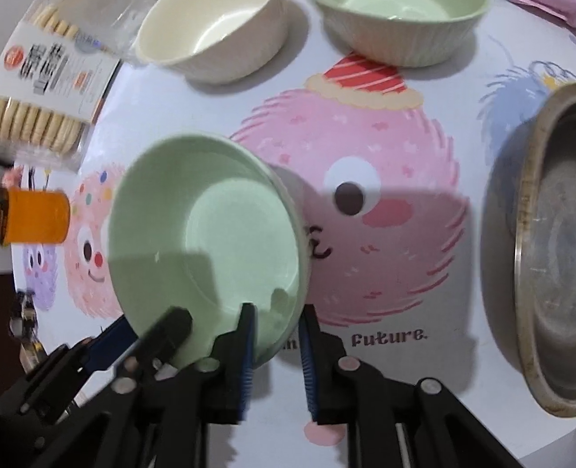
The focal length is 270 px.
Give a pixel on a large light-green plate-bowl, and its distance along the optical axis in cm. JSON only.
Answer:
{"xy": [208, 249], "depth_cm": 17.3}

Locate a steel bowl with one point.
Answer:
(572, 249)

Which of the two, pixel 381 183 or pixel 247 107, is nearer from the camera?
pixel 381 183

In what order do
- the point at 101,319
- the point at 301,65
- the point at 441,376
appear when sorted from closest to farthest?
the point at 441,376 → the point at 301,65 → the point at 101,319

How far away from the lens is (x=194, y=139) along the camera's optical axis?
12.3 centimetres

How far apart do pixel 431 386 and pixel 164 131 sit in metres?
0.24

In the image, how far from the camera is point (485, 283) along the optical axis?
13.0cm

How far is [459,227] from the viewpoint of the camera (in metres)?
0.14

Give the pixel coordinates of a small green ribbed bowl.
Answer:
(394, 9)

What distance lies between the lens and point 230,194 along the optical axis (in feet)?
0.54

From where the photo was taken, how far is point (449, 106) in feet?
0.45

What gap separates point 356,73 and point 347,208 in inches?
3.66

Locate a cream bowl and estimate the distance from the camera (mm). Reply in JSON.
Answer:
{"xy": [217, 26], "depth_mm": 190}

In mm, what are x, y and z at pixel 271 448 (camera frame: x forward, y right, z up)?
(166, -11, -169)

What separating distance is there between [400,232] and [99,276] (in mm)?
266

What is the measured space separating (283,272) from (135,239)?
3.68 inches

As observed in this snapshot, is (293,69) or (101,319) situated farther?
(101,319)

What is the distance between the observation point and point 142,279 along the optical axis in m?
0.15

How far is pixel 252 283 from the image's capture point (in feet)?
0.54

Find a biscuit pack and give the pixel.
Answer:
(44, 97)

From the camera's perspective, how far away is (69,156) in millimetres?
240

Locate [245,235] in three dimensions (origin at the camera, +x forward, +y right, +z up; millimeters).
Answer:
(164, -26, -1)
